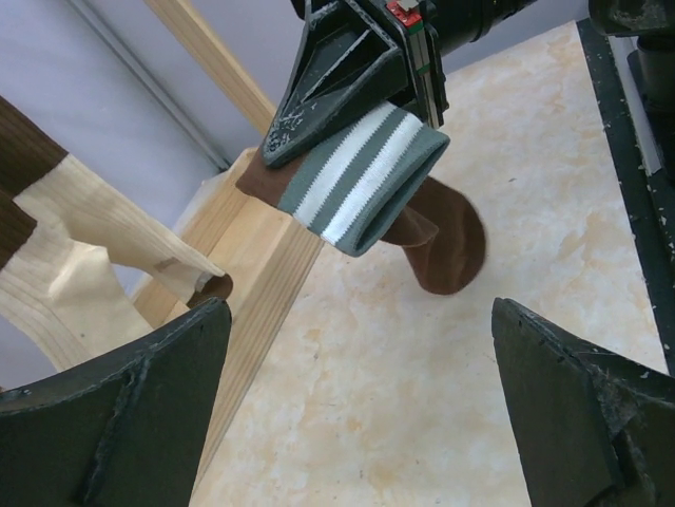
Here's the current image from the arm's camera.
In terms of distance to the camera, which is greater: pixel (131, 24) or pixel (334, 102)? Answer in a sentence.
Pixel (131, 24) is the more distant one.

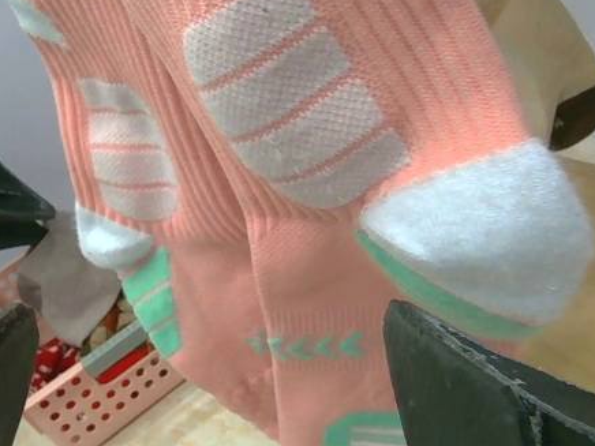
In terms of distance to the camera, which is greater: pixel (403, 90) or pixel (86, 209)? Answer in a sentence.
Pixel (86, 209) is the more distant one.

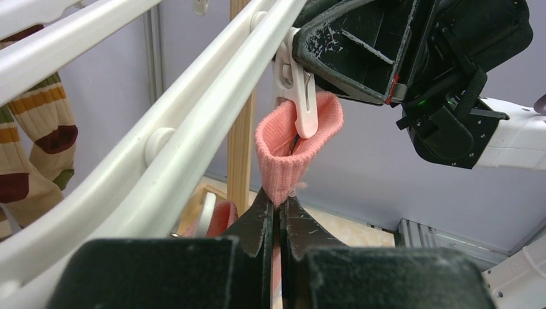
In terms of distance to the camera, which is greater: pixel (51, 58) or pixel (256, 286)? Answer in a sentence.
Pixel (51, 58) is the more distant one.

